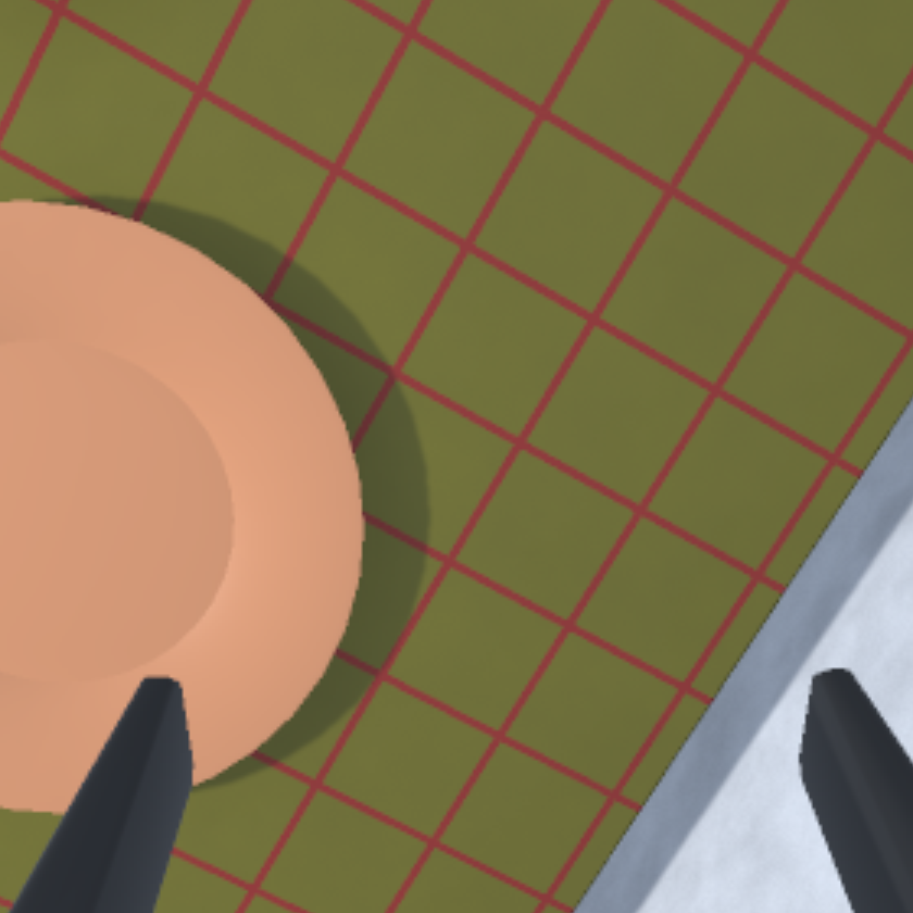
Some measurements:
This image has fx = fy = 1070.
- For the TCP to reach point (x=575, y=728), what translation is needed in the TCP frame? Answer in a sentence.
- Relative to the jaws and in their own frame, point (x=575, y=728) is 42 millimetres to the right, 218 millimetres down and 241 millimetres forward.
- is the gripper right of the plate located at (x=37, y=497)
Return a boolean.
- True
